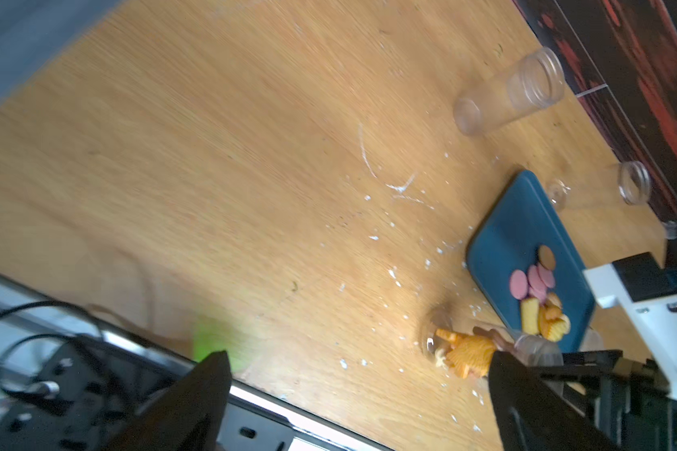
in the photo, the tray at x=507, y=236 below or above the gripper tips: Above.
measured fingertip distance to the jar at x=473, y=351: 23.3 centimeters.
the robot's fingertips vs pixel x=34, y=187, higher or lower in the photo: Lower.
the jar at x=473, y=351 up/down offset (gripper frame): Down by 15.6 centimeters.
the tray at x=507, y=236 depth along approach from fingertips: 31.1 centimeters.
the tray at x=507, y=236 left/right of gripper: Right.
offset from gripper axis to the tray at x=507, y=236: Right by 24.6 centimeters; down by 14.2 centimeters.
